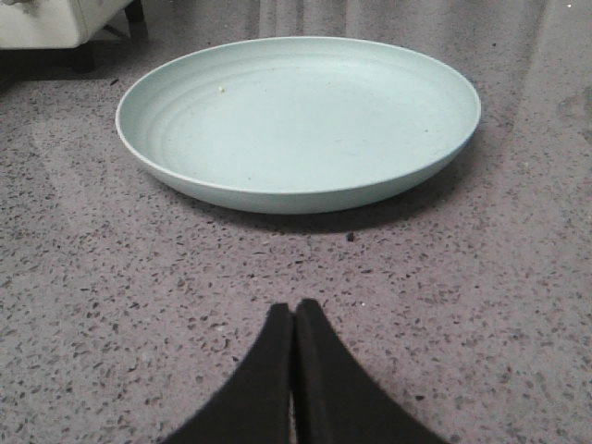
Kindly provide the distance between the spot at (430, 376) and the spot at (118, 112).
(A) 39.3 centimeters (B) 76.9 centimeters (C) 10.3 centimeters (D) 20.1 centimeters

(D)

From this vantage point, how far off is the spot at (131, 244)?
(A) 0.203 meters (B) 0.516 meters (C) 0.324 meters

(A)

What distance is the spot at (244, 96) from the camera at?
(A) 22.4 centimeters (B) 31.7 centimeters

(B)

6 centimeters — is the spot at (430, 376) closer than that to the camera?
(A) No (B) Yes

(A)

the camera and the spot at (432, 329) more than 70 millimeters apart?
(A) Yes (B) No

(A)

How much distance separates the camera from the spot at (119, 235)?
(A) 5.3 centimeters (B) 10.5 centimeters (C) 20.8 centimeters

(C)

